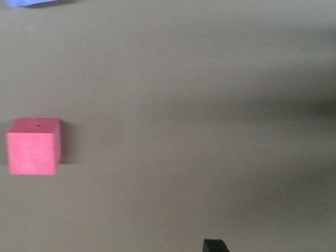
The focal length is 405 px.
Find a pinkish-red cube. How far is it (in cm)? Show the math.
Position in the image: (33, 145)
Opposite edges: (36, 118), (36, 175)
Size in the image = 175 - 118 = 57 px
Actual size ≈ 7.9 cm
Distance = focal length × actual size / size in the image = 405 × 7.9 / 57 = 56.1 cm
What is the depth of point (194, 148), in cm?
58.2
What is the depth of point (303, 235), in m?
0.621
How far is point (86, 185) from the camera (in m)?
0.600
